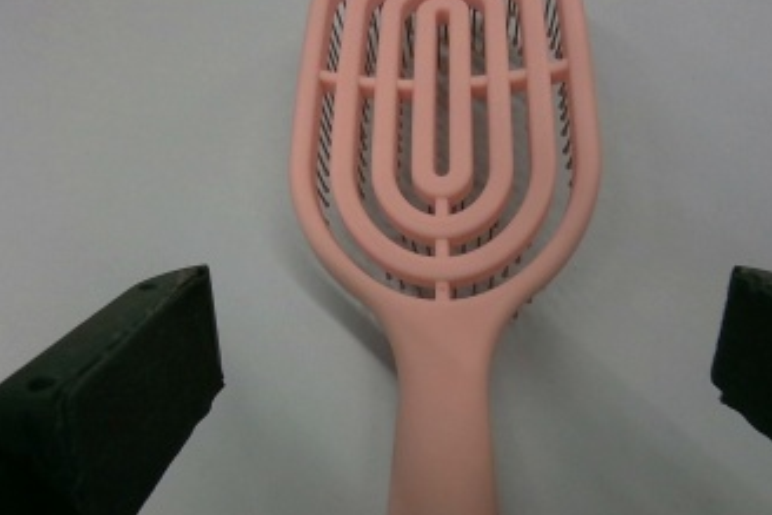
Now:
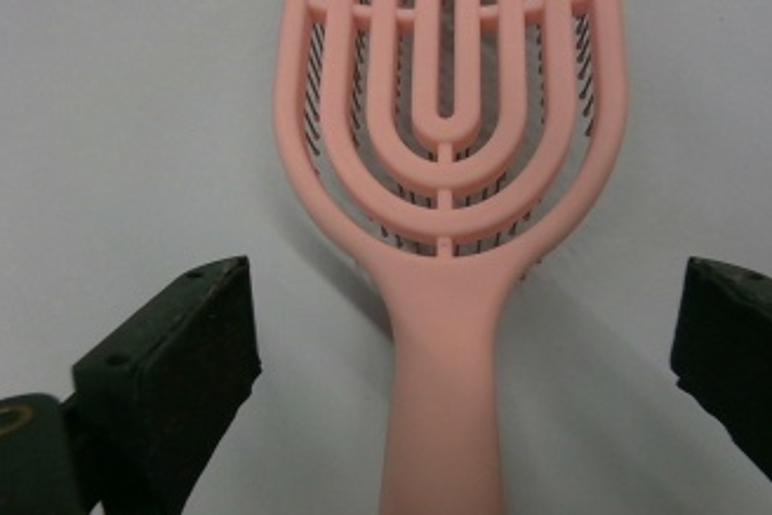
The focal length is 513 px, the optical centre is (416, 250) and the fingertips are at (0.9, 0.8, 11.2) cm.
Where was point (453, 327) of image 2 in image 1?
[451, 362]
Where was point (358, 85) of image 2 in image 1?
[365, 144]
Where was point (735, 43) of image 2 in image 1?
[706, 97]
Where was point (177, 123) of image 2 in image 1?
[197, 176]
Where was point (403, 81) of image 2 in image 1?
[404, 139]
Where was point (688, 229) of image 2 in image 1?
[669, 269]
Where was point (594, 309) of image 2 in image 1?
[584, 343]
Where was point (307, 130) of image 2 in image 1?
[318, 185]
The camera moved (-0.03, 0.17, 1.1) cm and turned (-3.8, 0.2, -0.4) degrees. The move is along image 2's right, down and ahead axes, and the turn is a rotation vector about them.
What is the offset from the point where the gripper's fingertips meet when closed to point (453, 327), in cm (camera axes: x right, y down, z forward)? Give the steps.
Match in image 1: (451, 362)
Lens distortion: small
With the camera's turn undone = (451, 362) rotated by (3.8, -0.2, 0.4) degrees = (448, 327)
Disparity in x = 448 - 453 = -5 px, too small to triangulate
Depth by eye ≈ 9.7 cm
Right of the camera = (x - centre x) · depth / focal length = (453 - 416) · 9.7 / 513 = 0.7 cm
Down from the camera = (y - centre y) · depth / focal length = (327 - 250) · 9.7 / 513 = 1.5 cm
Offset = (right, down, depth) - fingertips = (0.7, 1.5, 9.7) - (0.9, 0.8, 11.2) = (-0.2, 0.7, -1.5) cm
Between the fingers? yes
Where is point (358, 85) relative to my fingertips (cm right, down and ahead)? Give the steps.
Match in image 1: (365, 144)
Lens distortion: small
With the camera's turn undone = (365, 144) rotated by (3.8, -0.2, 0.4) degrees = (363, 108)
Disparity in y = 108 - 85 = 23 px
Pixels from centre = 108 - 250 = -142 px
Depth = (focal length · move down - pixels from centre · move ahead) / disparity = (513 · 0.17 - (-142) · 1.1) / 23 = (87.21 - (-156.2)) / 23 = 243.41 / 23 = 10.6 cm
Right of the camera = (x - centre x) · depth / focal length = (358 - 416) · 10.6 / 513 = -1.2 cm
Down from the camera = (y - centre y) · depth / focal length = (85 - 250) · 10.6 / 513 = -3.4 cm
Offset = (right, down, depth) - fingertips = (-1.2, -3.4, 10.6) - (0.9, 0.8, 11.2) = (-2.1, -4.2, -0.6) cm
Between the fingers? no
